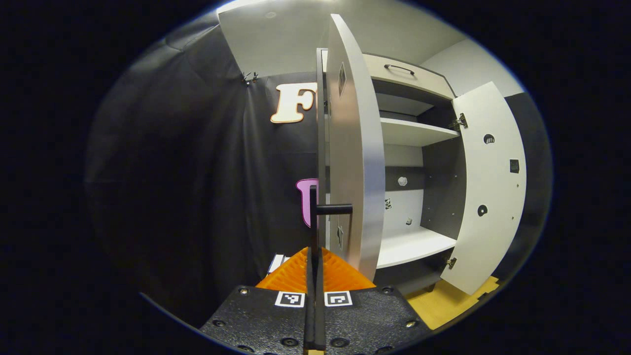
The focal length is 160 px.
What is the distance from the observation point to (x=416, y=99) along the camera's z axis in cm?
41.1

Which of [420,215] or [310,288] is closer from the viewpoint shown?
[310,288]

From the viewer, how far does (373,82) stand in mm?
361

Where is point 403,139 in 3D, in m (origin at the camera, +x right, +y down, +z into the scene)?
(0.330, -0.171, 0.502)

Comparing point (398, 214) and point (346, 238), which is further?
point (398, 214)

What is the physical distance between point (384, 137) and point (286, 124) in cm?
47.8

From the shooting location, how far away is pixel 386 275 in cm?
48.0

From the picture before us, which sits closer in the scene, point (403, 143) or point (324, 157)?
point (324, 157)

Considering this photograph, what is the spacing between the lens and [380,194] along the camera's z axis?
0.098 meters

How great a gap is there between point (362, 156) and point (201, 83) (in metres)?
0.603

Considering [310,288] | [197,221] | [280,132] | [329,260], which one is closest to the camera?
[310,288]

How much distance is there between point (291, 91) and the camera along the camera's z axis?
725mm

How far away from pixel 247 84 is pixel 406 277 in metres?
1.381

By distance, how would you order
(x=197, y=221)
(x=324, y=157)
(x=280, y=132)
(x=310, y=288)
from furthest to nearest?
1. (x=280, y=132)
2. (x=197, y=221)
3. (x=324, y=157)
4. (x=310, y=288)

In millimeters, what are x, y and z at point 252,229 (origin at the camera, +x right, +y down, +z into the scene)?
(-324, 287, 731)

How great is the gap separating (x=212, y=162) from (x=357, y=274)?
61.0cm

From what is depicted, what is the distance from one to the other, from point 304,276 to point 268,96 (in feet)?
3.012

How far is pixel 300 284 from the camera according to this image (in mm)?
79

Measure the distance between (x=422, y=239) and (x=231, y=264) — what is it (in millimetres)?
808

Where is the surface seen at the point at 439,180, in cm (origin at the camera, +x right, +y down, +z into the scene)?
(51.3, 0.4, 50.3)

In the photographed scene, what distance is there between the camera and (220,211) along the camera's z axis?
1.801 ft

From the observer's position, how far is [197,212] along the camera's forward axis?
41.2cm

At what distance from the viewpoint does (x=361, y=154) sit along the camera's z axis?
4.06 inches
